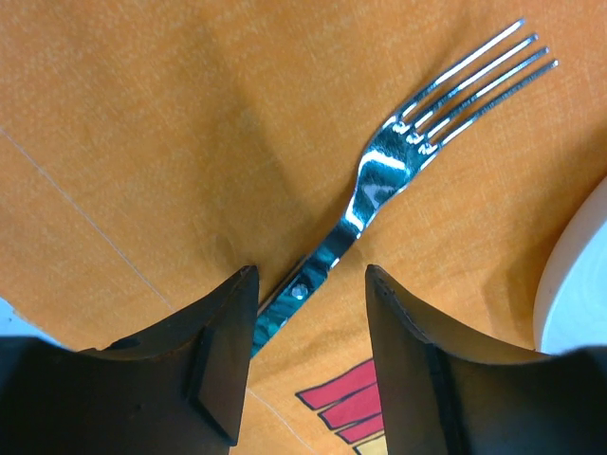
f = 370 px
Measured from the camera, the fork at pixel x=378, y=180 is 0.132 meters away.
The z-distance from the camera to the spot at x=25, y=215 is 0.121 meters.
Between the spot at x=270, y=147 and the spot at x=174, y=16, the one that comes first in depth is the spot at x=174, y=16.
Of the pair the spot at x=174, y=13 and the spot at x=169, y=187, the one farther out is the spot at x=169, y=187.
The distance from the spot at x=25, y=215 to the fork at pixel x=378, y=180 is 0.120 meters.
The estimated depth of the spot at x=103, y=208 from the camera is 0.124 meters.
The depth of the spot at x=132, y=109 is 0.109 meters.
